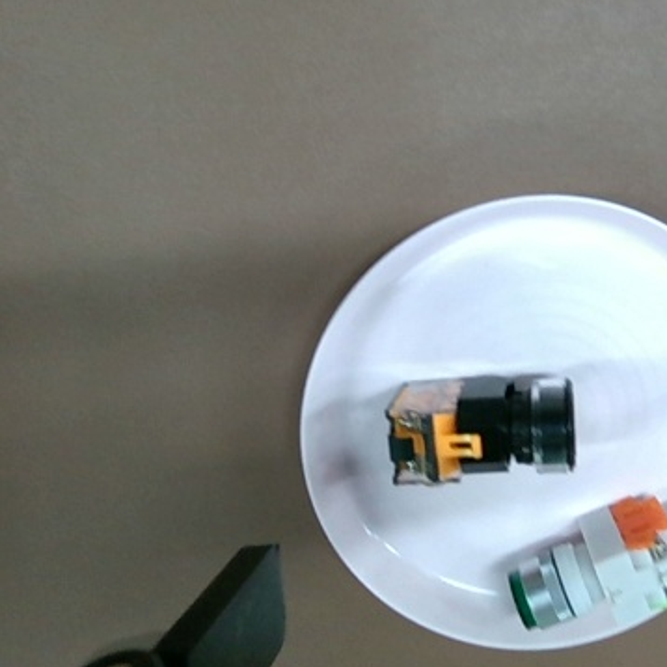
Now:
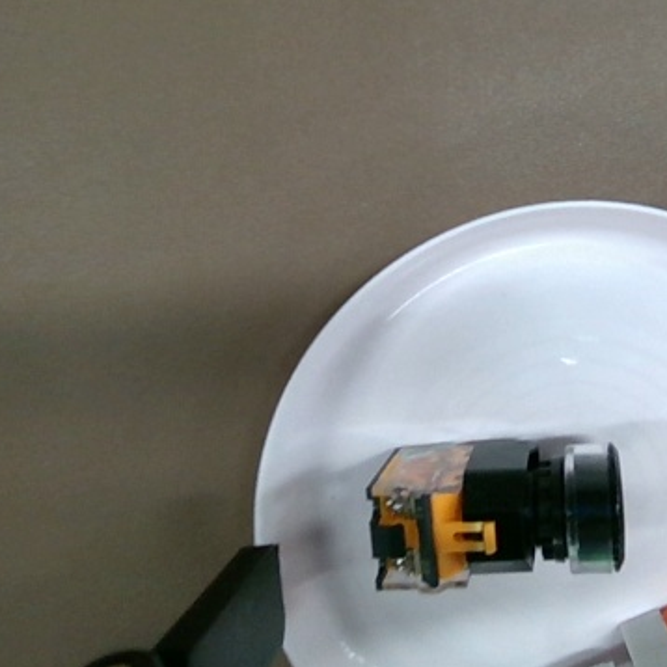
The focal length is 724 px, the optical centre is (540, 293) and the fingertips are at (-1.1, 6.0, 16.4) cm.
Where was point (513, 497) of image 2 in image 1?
[493, 417]
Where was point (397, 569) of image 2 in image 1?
[408, 469]
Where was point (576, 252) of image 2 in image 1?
[545, 232]
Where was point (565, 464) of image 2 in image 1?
[532, 394]
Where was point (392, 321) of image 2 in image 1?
[401, 286]
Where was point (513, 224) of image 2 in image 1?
[495, 212]
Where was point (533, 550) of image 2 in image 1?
[509, 456]
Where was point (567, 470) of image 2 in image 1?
[533, 398]
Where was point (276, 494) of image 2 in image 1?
[315, 417]
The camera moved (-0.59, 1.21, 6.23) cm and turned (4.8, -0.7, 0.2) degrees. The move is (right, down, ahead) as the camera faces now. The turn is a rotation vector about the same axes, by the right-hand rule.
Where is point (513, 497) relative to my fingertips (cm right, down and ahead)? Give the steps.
In image 1: (493, 417)
Lens distortion: small, but the parallax is too slight for a reliable depth
Estimated depth ~ 18.5 cm
Right of the camera = (x - centre x) * depth / focal length = (513 - 540) * 18.5 / 724 = -0.7 cm
Down from the camera = (y - centre y) * depth / focal length = (497 - 293) * 18.5 / 724 = 5.2 cm
Offset = (right, down, depth) - fingertips = (-0.7, 5.2, 18.5) - (-1.1, 6.0, 16.4) = (0.4, -0.8, 2.1) cm
Would closing now pinch that exact spot? no
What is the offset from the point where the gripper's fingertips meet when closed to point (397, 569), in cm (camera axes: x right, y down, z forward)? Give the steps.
In image 1: (408, 469)
Lens distortion: small
Without the rotation = (408, 469) rotated by (-4.8, 0.7, -0.2) degrees = (415, 535)
Shift in y = 535 - 569 = -34 px
Pixels from centre = 535 - 293 = 242 px
Depth = (focal length * move down - pixels from centre * move ahead) / shift = (724 * 1.21 - 242 * 6.23) / (-34) = (876.04 - 1507.66) / (-34) = -631.62 / (-34) = 18.6 cm
Right of the camera = (x - centre x) * depth / focal length = (397 - 540) * 18.6 / 724 = -3.7 cm
Down from the camera = (y - centre y) * depth / focal length = (569 - 293) * 18.6 / 724 = 7.1 cm
Offset = (right, down, depth) - fingertips = (-3.7, 7.1, 18.6) - (-1.1, 6.0, 16.4) = (-2.6, 1.1, 2.2) cm
Would closing now pinch that exact spot? no
